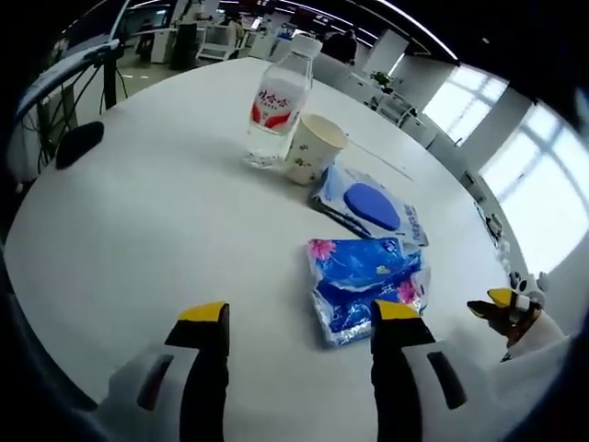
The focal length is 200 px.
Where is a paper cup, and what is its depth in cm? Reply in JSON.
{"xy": [311, 148], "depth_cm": 21.2}
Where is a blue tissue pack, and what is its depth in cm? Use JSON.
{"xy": [364, 284], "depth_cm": 16.4}
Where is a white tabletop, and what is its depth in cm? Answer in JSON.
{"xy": [137, 230], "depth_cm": 13.9}
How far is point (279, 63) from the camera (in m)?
0.15
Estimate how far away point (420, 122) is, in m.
2.51
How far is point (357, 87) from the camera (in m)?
2.46
